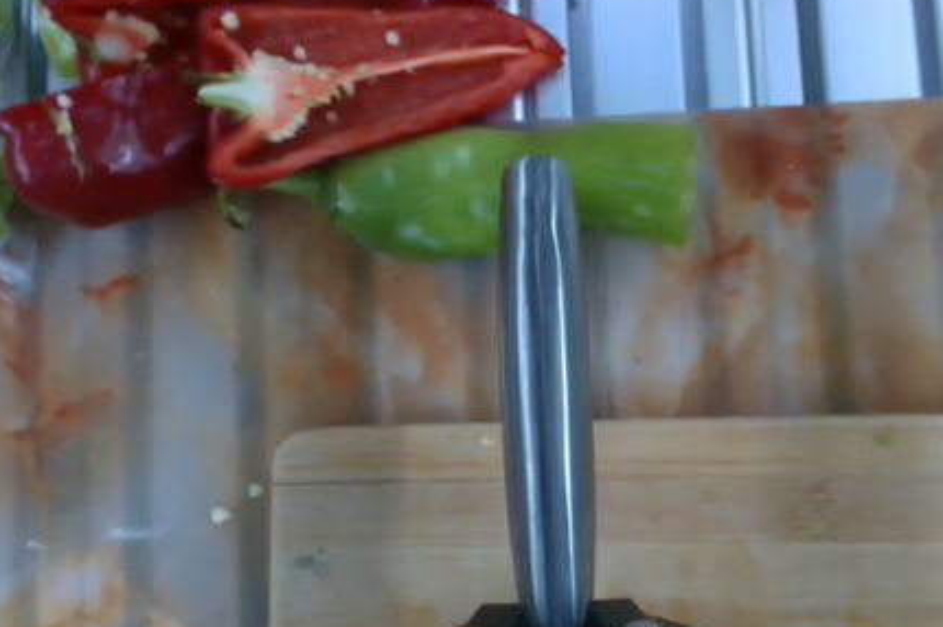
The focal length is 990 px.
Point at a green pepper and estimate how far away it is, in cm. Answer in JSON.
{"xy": [408, 194], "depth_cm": 32.2}
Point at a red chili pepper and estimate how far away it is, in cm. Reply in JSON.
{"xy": [354, 80], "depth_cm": 32.4}
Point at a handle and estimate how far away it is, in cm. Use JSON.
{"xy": [549, 476], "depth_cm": 15.4}
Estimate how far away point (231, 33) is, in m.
0.31
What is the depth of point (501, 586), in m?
0.32
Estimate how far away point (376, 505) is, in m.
0.32
